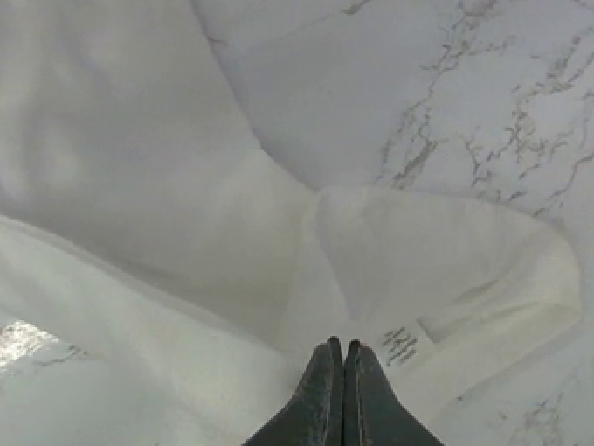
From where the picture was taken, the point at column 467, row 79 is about 32.9 cm away.
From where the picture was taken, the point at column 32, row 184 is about 29.8 cm away.
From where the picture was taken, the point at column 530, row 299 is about 34.2 cm away.
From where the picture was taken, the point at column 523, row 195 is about 34.3 cm away.
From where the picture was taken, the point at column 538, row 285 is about 34.1 cm away.
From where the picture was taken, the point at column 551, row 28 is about 33.1 cm away.
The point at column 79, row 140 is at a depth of 30.7 cm.
